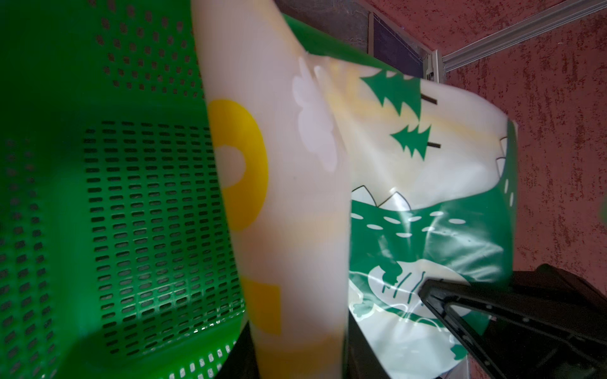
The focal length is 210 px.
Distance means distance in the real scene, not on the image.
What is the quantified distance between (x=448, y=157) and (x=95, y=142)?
233 millimetres

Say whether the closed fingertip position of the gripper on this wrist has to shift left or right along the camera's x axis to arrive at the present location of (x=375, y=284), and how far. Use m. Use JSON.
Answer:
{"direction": "right", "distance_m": 0.048}

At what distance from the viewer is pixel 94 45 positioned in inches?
4.71

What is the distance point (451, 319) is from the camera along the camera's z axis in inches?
5.50

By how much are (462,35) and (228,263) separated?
70.6 centimetres

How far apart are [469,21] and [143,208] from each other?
0.693m

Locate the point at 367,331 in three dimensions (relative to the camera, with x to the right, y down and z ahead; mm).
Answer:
(45, 93, 146)

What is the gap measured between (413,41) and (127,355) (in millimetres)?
657

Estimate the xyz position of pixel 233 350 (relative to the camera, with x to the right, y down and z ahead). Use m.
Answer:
(-0.021, 0.047, 0.065)

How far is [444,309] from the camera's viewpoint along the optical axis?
0.138 meters

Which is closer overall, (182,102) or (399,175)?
(399,175)

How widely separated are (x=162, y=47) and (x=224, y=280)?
0.593ft

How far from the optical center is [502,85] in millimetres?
544

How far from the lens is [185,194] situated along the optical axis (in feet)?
0.609

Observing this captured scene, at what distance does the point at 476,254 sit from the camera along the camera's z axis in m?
0.131

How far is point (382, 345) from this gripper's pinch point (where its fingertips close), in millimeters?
96

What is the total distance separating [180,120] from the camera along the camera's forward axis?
183 mm

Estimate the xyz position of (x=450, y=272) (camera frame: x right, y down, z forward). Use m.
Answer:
(0.096, 0.051, 0.137)

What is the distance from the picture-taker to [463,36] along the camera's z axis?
0.528m

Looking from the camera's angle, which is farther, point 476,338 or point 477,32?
point 477,32

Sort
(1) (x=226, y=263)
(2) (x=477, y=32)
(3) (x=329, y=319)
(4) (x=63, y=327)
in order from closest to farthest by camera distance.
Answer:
(3) (x=329, y=319)
(4) (x=63, y=327)
(1) (x=226, y=263)
(2) (x=477, y=32)

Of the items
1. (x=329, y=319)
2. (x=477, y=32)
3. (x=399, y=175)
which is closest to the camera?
(x=329, y=319)

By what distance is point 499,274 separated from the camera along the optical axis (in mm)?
134

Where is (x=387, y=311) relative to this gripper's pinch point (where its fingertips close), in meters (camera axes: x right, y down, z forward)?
(0.058, 0.029, 0.050)

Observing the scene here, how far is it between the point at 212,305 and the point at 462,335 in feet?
0.650

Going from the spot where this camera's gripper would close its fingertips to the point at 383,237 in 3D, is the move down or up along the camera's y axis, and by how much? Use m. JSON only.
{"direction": "up", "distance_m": 0.023}

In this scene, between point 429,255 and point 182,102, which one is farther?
point 182,102
